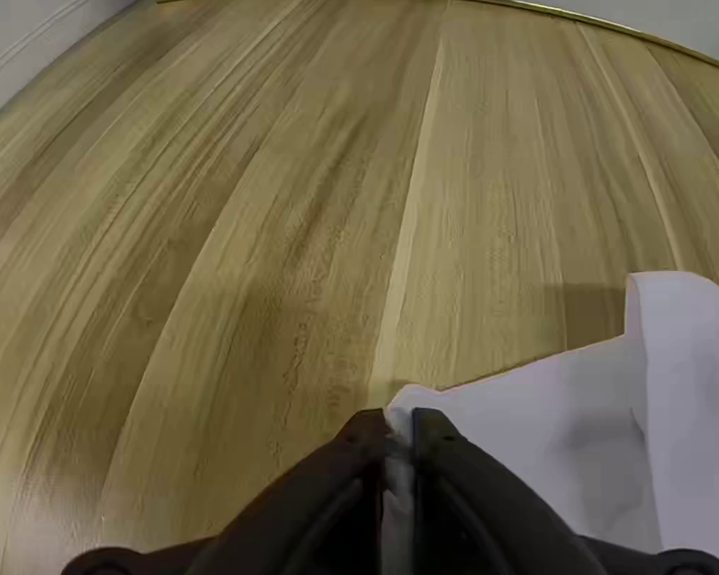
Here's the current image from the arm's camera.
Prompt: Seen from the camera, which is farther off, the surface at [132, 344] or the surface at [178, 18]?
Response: surface at [178, 18]

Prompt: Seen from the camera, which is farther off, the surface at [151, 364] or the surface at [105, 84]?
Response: surface at [105, 84]

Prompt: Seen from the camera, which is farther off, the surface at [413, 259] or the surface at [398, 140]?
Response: surface at [398, 140]

